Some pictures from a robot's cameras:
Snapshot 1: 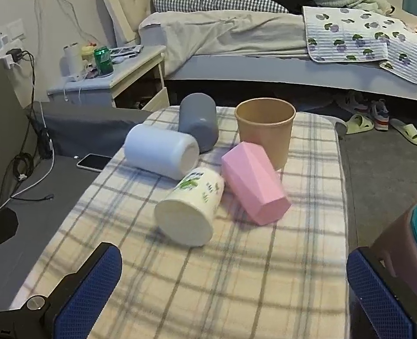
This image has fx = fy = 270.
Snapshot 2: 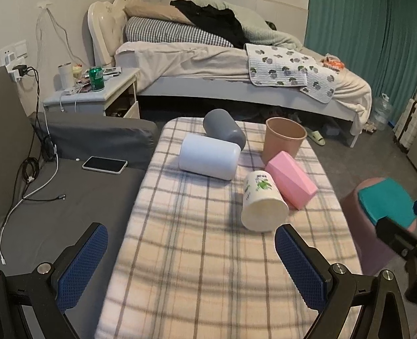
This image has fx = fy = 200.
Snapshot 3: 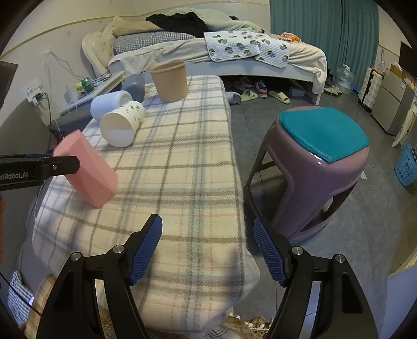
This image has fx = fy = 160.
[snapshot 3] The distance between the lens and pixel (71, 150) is 13.0 centimetres.
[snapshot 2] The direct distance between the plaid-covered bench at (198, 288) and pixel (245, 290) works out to 6.3 centimetres.
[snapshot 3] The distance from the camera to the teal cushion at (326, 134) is 30.7 centimetres.
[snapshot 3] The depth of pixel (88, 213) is 18.4 centimetres.
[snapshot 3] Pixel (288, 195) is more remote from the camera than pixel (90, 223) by 19.1 centimetres.
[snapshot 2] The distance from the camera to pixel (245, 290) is 23.7 centimetres.
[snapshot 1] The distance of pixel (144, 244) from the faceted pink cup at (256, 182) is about 16.1 centimetres.
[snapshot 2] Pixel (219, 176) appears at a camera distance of 37.8 centimetres.
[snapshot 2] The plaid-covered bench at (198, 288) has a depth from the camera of 23.6 centimetres.
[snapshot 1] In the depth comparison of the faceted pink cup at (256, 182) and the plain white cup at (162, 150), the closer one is the faceted pink cup.
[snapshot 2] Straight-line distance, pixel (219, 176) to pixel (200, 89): 104.1 centimetres.
